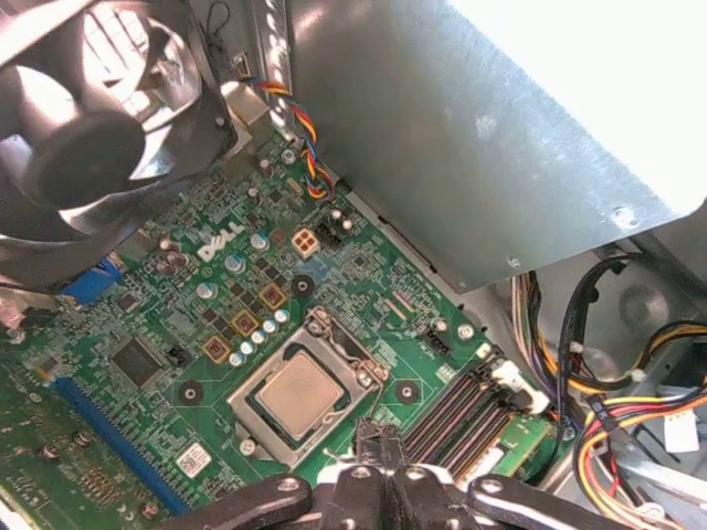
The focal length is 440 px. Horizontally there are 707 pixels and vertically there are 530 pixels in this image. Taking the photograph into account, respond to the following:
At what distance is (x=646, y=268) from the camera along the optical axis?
258 mm

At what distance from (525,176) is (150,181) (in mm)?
137

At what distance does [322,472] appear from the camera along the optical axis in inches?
8.38

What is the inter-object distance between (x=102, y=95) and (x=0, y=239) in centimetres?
6.3

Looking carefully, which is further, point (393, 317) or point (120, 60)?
point (393, 317)

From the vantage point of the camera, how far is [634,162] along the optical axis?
9.6 cm

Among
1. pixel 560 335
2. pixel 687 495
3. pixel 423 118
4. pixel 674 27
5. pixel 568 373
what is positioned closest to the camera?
pixel 674 27

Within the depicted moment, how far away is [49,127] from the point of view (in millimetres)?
111

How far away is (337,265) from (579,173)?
14.1cm

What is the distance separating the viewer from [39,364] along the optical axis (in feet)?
0.685

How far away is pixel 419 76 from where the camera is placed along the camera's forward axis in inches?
5.08

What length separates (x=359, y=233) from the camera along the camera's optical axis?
0.776 feet

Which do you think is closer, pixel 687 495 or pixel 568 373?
pixel 687 495

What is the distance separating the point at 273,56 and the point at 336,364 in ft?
0.484

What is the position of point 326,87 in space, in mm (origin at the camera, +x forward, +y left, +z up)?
(181, 11, 76)

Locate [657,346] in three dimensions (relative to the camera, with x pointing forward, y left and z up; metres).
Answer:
(0.236, -0.166, -0.041)

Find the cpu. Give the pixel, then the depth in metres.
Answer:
(298, 391), 0.213 metres

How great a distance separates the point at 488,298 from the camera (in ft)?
0.813
